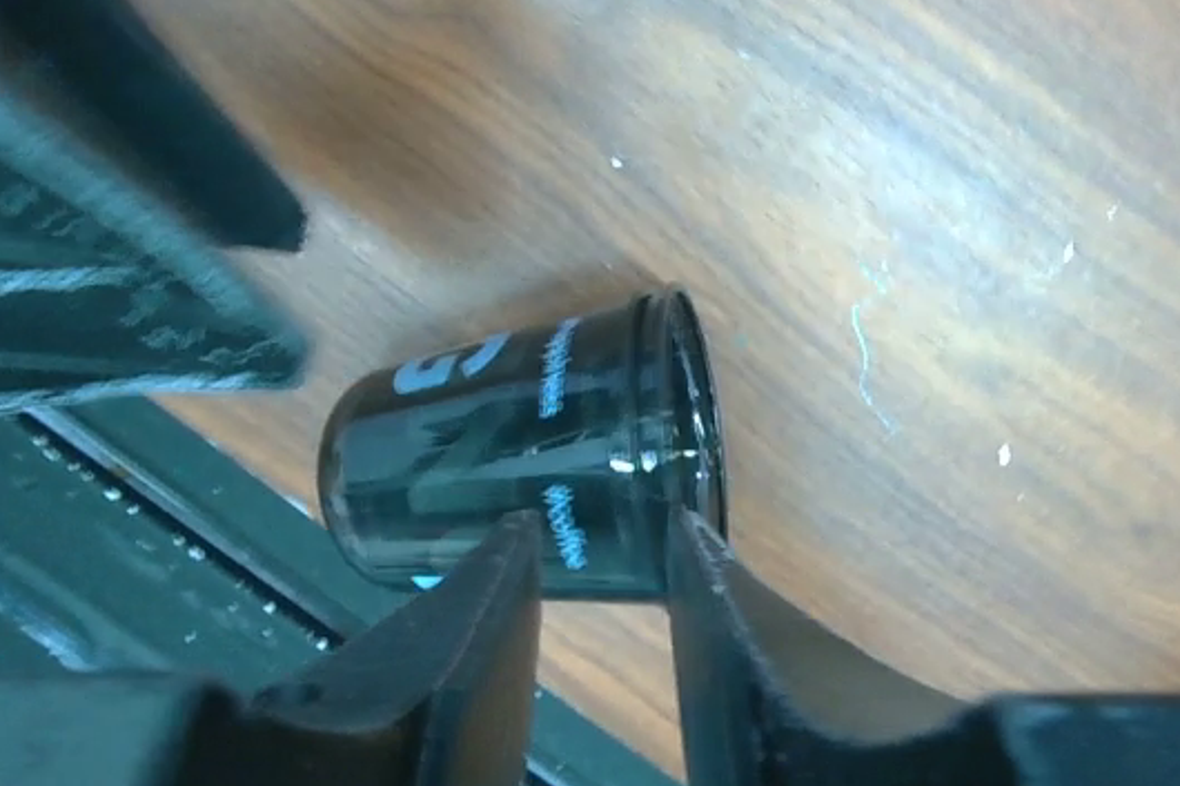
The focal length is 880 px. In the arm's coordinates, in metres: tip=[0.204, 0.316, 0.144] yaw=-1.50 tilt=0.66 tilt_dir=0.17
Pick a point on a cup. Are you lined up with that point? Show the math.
Cup: pixel (584, 421)
Going straight down, the gripper lands at: (622, 450)
Error right in the image ≈ -0.010 m
Error up in the image ≈ 0.005 m
Image right, in the arm's axes = (cos(yaw), sin(yaw)) = (cos(-1.50), sin(-1.50)) = (0.071, -0.997)
Image up, in the arm's axes = (-sin(yaw), cos(yaw)) = (0.997, 0.071)
Move = error right × image right + error up × image up = -0.010 × (0.071, -0.997) + 0.005 × (0.997, 0.071) = (0.004, 0.010) m
Target = tip + move = (0.204, 0.316) + (0.004, 0.010) = (0.208, 0.326) m
Length of the move = √(0.004² + 0.010²) = 0.011 m
Lined up (within 0.02 m)? 0.011 < 0.02, so yes
